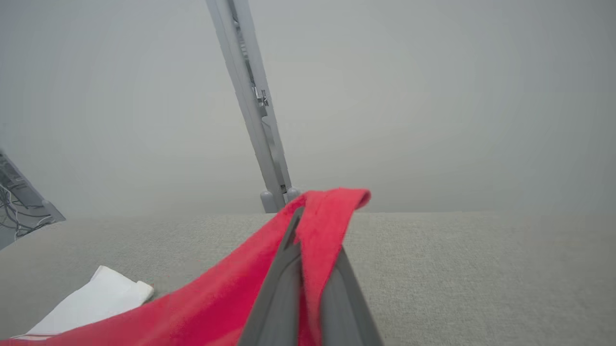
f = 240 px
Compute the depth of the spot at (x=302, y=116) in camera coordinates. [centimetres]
54.7 centimetres
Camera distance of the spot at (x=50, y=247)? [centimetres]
42.2 centimetres
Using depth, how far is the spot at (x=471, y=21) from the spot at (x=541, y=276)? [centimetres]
40.1 centimetres
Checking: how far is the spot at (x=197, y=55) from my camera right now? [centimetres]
51.2 centimetres
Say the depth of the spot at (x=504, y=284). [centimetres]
21.3 centimetres
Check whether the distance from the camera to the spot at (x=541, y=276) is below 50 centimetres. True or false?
true
